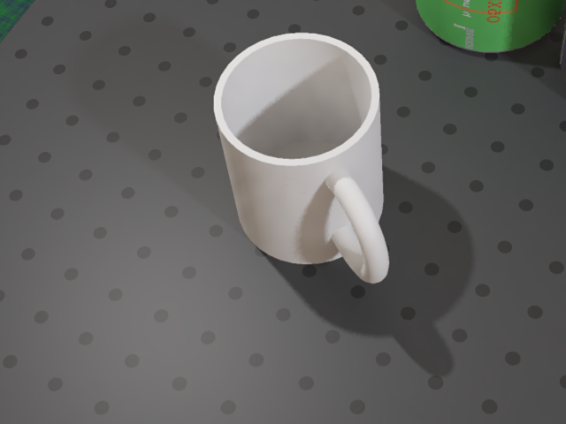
**Question:** How far does the mug near <302, 120> lie from the point of view of this shot? Reply in plain English.
**Answer:** The camera is 55.0 centimetres from the mug near <302, 120>.

**Question:** What's the distance between the spot at pixel <61, 9> and the mug near <302, 120>? Reply in plain English.
**Answer:** Around 15.9 centimetres.

**Question:** Distance between the spot at pixel <133, 50> and the spot at pixel <555, 177> please
Reply in plain English.
**Answer:** I get 21.9 centimetres.

**Question:** More than 89 centimetres between the camera and the spot at pixel <221, 137>? Yes or no?
**Answer:** no

**Question:** How big is the depth gap between the spot at pixel <61, 9> and the spot at pixel <369, 269>? Reply in plain English.
**Answer:** The gap is 14.8 centimetres.

